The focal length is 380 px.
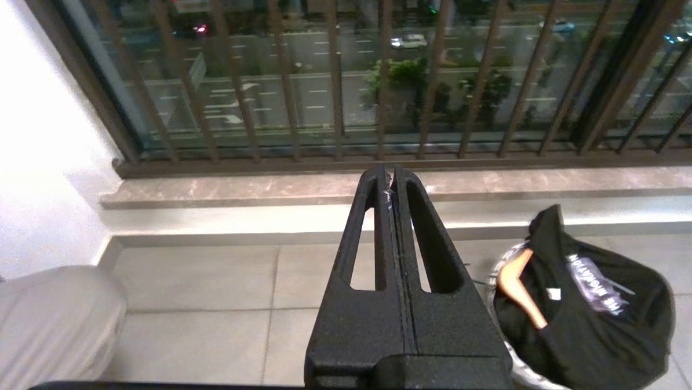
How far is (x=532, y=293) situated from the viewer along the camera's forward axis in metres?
0.865

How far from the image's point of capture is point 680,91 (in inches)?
39.82

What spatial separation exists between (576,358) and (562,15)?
2.513ft

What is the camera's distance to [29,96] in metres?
0.921

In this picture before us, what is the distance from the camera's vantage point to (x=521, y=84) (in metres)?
0.991

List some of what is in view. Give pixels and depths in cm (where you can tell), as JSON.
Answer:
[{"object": "black garment", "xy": [597, 329], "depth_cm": 79.8}, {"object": "wooden hanger", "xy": [509, 279]}]

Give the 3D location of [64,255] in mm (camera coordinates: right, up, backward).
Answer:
(-834, -178, -1132)

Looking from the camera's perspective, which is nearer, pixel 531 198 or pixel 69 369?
pixel 69 369

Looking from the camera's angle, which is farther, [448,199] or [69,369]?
[448,199]

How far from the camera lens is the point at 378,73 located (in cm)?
96.3

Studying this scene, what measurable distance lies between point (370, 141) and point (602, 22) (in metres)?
0.643

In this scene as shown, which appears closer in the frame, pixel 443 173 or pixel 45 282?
pixel 45 282

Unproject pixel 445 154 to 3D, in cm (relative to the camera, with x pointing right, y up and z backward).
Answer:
(31.1, 12.6, -116.0)

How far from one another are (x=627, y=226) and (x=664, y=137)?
1.100 feet

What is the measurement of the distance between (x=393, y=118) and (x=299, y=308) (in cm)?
65.7

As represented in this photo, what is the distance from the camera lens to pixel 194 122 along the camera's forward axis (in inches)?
43.03

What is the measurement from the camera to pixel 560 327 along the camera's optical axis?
0.806 m

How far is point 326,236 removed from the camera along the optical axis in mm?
1318
